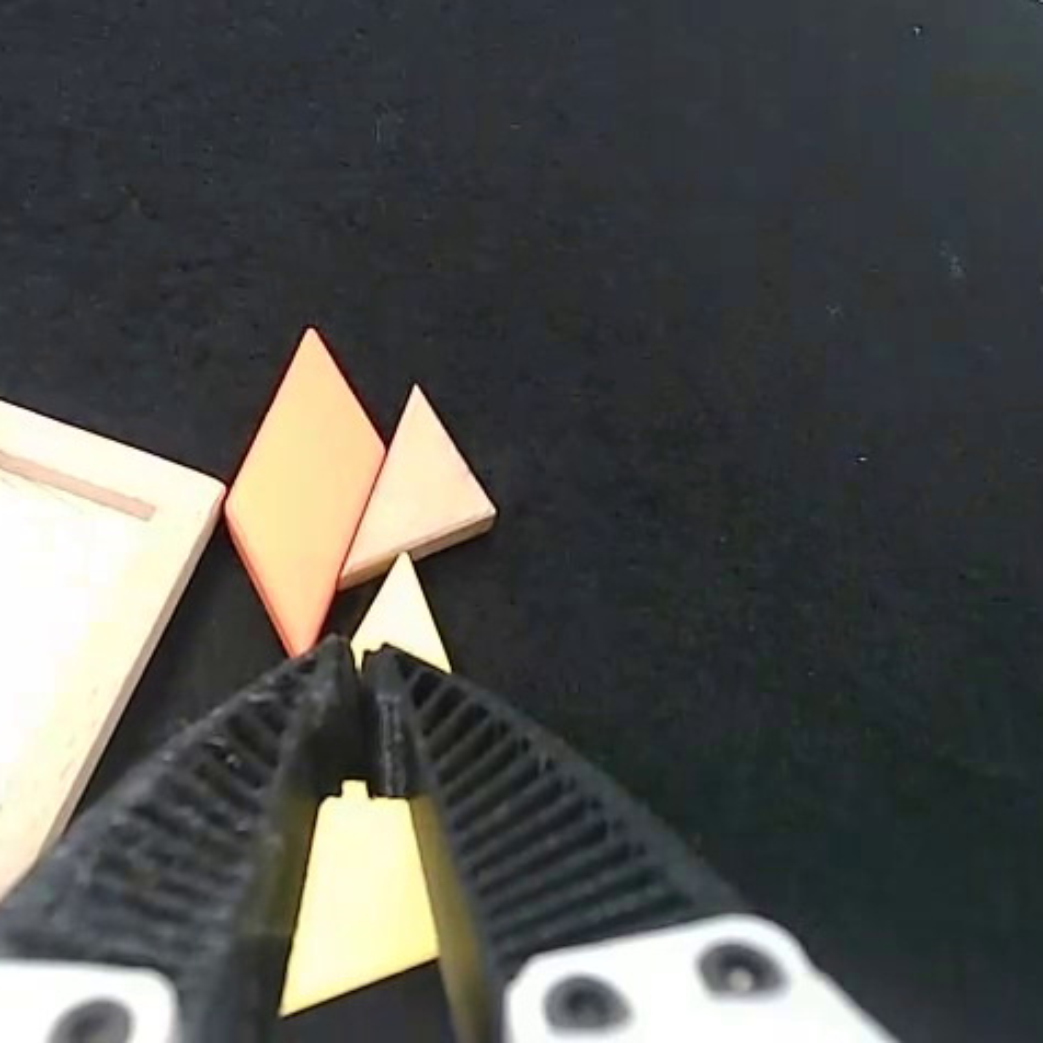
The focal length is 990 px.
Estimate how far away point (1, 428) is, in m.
0.182
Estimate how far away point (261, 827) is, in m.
0.095
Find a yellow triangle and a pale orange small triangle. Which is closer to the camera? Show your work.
Yellow triangle: pixel (364, 927), depth: about 15.6 cm
Pale orange small triangle: pixel (428, 505), depth: about 18.9 cm
Compare the depths: 15.6 < 18.9
Closer to the camera: yellow triangle
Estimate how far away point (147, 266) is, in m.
0.212
